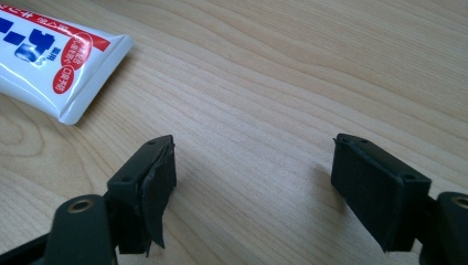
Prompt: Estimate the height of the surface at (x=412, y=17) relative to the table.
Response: About 0.0 cm.

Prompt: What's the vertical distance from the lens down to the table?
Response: About 10.3 cm.

